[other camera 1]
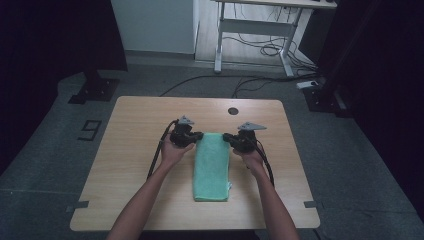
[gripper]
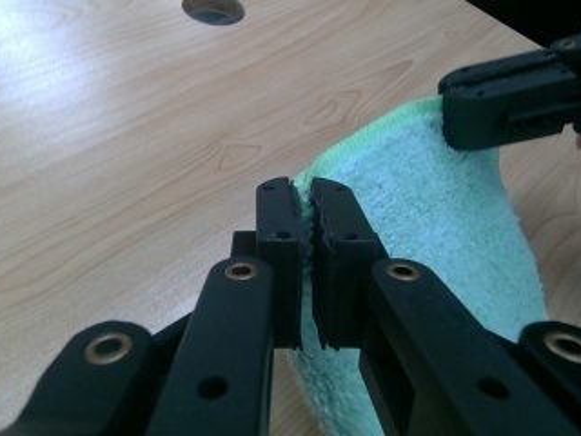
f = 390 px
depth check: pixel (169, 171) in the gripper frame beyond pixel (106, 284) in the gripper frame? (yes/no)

yes

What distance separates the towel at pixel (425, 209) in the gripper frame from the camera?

14.2 cm

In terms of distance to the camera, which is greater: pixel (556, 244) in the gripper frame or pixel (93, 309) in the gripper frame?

pixel (556, 244) in the gripper frame

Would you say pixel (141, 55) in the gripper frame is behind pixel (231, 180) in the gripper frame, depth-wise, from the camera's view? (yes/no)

yes

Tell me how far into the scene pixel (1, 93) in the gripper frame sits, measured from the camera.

21.3 cm

